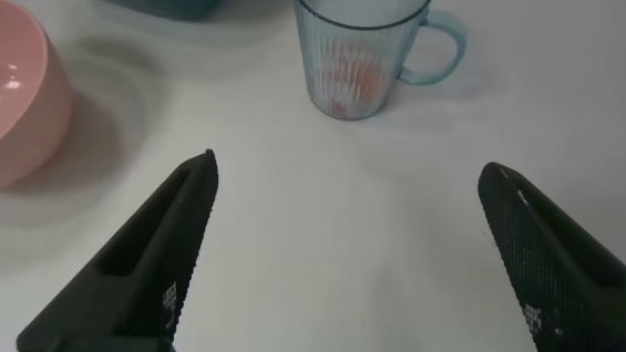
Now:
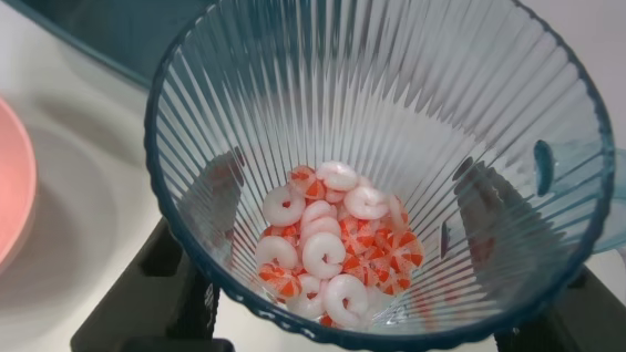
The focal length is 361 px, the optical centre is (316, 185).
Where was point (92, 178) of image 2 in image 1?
[127, 89]
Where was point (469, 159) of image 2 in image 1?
out of view
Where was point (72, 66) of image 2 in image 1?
[106, 15]
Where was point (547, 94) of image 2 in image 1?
out of view
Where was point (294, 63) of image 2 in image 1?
out of view
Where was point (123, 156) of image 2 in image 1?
[153, 70]
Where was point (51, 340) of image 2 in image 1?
[106, 207]
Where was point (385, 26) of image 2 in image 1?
out of view
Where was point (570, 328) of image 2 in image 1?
on the gripper
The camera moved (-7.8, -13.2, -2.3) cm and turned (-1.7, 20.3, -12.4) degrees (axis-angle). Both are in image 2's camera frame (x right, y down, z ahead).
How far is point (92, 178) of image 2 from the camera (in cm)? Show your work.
Match in image 1: (127, 89)
Lens distortion: small
Without the rotation = (127, 89) rotated by (1.7, -20.3, 12.4) degrees = (-47, -21)
Shift in y = -21 − 178 = -199 px
Pixels from centre = -21 − 185 = -206 px
Depth = (focal length × move down − pixels from centre × move ahead) ÷ shift = (361 × (-13.2) − (-206) × (-2.3)) ÷ (-199) = (-4765.2 − 473.8) ÷ (-199) = -5239 ÷ (-199) = 26.3 cm
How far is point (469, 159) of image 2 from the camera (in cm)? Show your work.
Match in image 1: out of view, so can't triangulate
Depth ≈ 12.3 cm
